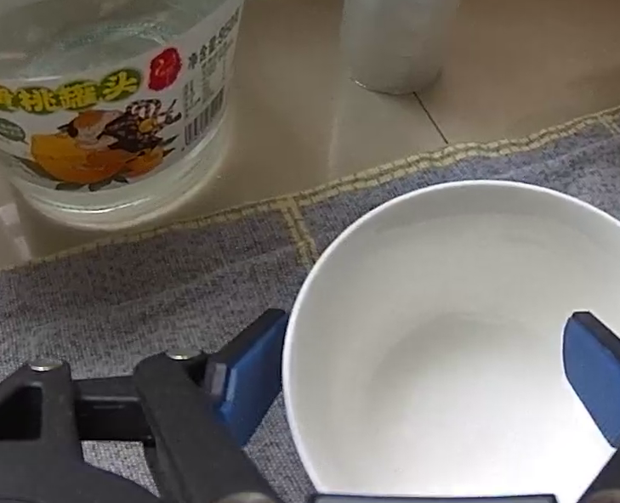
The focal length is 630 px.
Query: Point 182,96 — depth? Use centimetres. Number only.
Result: 17.8
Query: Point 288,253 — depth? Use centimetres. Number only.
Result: 21.6
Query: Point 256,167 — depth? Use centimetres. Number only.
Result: 23.8
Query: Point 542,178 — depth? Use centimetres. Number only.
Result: 23.7
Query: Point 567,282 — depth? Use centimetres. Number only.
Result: 17.2
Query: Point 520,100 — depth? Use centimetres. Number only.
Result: 26.5
